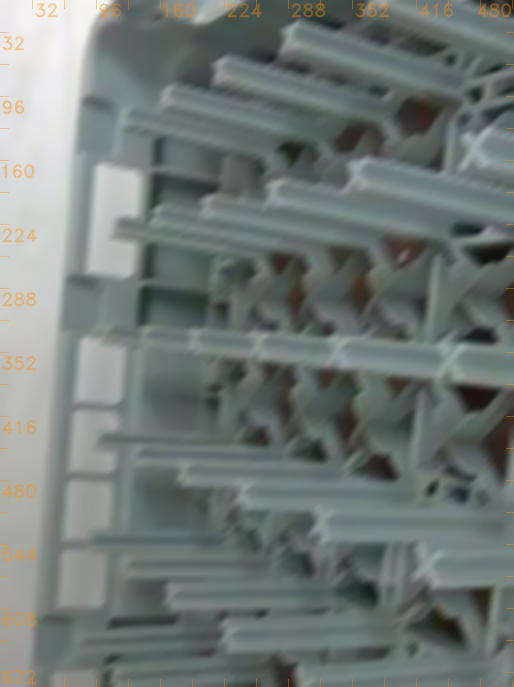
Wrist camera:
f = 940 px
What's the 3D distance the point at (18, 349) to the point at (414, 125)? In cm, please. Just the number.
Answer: 29.9
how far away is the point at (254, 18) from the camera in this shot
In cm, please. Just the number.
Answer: 47.0
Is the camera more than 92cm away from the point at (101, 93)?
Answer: No.
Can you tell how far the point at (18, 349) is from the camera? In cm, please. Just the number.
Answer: 58.7
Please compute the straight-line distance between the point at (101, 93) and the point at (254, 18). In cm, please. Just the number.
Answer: 9.9
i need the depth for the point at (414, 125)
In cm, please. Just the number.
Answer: 40.0
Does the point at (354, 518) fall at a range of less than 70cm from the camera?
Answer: Yes.
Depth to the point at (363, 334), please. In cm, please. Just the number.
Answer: 41.6
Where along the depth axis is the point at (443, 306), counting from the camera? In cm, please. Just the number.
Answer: 36.3
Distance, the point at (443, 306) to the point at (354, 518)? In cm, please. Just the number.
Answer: 10.6
